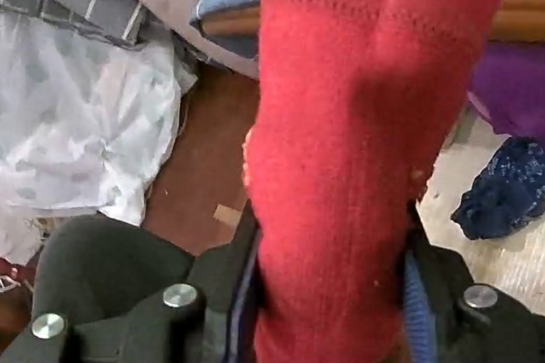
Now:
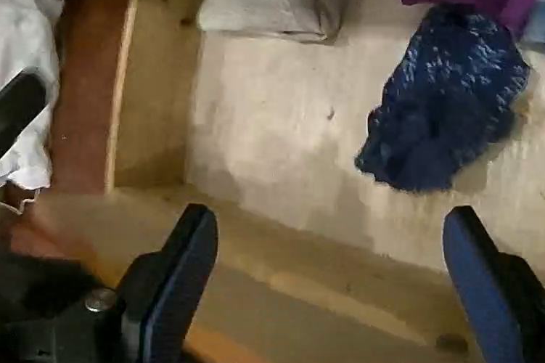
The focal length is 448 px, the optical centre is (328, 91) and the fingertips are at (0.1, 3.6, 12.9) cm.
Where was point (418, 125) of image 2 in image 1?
[491, 199]
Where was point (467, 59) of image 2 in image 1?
[524, 167]
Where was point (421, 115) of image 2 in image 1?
[494, 194]
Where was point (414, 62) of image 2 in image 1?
[495, 164]
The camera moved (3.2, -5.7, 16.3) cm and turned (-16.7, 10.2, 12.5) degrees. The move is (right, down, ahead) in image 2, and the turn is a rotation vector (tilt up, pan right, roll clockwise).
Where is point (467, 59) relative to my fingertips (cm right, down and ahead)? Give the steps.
Same point in image 1: (524, 167)
Lens distortion: significant, but it mostly cancels in the depth
Corrected for the turn = (524, 167) rotated by (16.7, -10.2, -12.5) degrees = (433, 2)
Disparity in y = 2 − 59 = -57 px
Pixels from centre = 2 − 91 = -89 px
Depth = (focal length × move down − pixels from centre × move ahead) ÷ disparity = (448 × (-5.7) − (-89) × 16.3) ÷ (-57) = (-2553.6 − (-1450.7)) ÷ (-57) = -1102.9 ÷ (-57) = 19.3 cm
Right of the camera ≈ 6.2 cm
Down from the camera ≈ -1.4 cm
From the fingertips = (right, down, depth) − fingertips = (6.2, -1.4, 19.3) − (0.1, 3.6, 12.9) = (6.1, -5.0, 6.4) cm
Between the fingers? no
